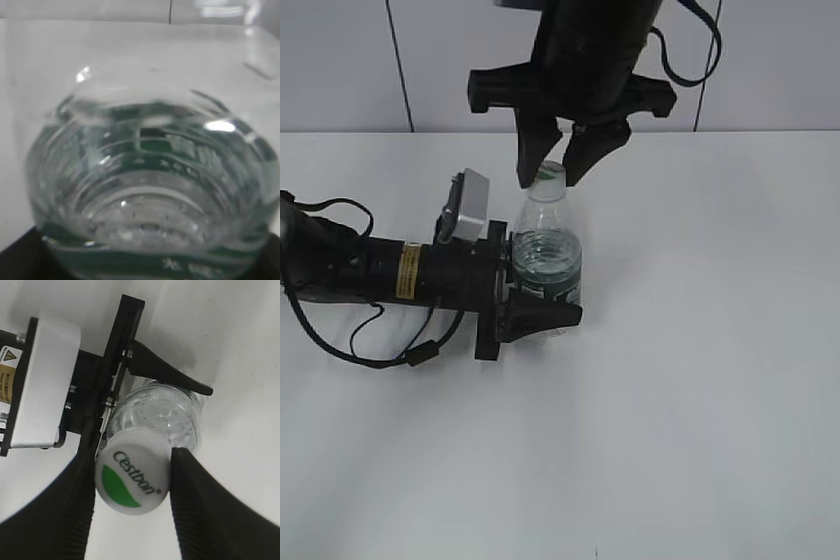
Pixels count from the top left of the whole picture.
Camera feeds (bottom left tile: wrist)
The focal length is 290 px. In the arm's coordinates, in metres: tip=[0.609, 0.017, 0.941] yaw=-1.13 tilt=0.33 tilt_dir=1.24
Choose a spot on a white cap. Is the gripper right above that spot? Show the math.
White cap: pixel (132, 478)
Spot straight below the gripper: (133, 469)
Offset right in the image: about -0.001 m
Offset up in the image: about -0.004 m
Image right, in the arm's axes = (cos(yaw), sin(yaw)) = (cos(-1.13), sin(-1.13)) = (0.427, -0.904)
Image up, in the arm's axes = (-sin(yaw), cos(yaw)) = (0.904, 0.427)
Move = offset right * image right + offset up * image up = -0.001 * (0.427, -0.904) + (-0.004) * (0.904, 0.427) = (-0.004, -0.001) m
Target = tip + move = (0.609, 0.017) + (-0.004, -0.001) = (0.605, 0.016) m
Distance to move = sqrt((-0.004)^2 + (-0.001)^2) = 0.004 m
Lined up (within 0.02 m)? 0.004 < 0.02, so yes
